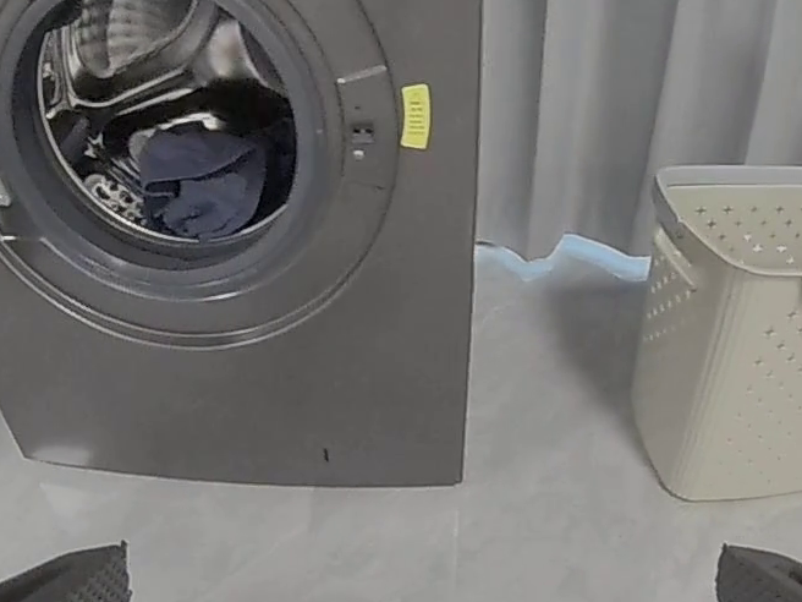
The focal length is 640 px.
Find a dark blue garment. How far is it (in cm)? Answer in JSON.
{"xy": [204, 179], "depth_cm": 68.8}
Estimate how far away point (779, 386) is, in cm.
62.2
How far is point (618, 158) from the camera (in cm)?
118.3
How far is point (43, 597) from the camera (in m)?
0.077
